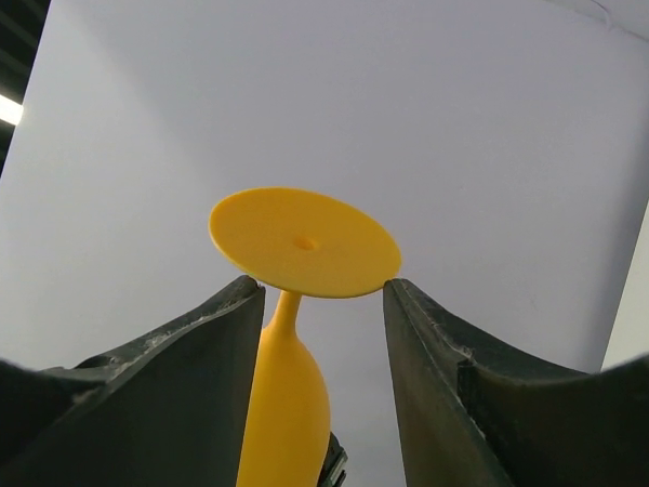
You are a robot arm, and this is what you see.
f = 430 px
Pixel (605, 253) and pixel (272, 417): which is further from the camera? pixel (605, 253)
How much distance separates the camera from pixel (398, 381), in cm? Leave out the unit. 12.1
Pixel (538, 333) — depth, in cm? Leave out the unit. 66.3
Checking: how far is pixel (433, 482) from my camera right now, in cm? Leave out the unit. 8.5
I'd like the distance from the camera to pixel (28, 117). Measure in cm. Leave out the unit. 59.6
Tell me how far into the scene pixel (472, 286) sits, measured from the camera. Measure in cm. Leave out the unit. 65.0
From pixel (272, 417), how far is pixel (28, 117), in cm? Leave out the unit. 61.8
